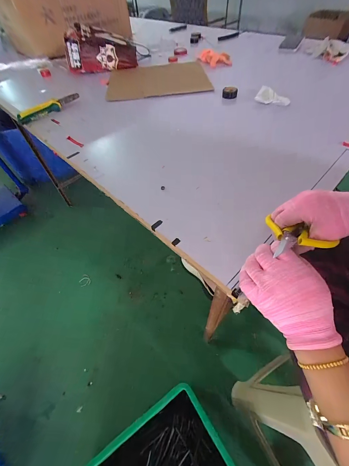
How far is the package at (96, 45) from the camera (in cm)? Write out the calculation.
Opposite edges: (65, 48), (136, 48)
True size ≈ 29.3 cm
Size in pixels = 136 − 65 = 71 px
Focal length ≈ 210 px
Distance = focal length × true size / size in pixels = 210 × 29.3 / 71 = 86.7 cm
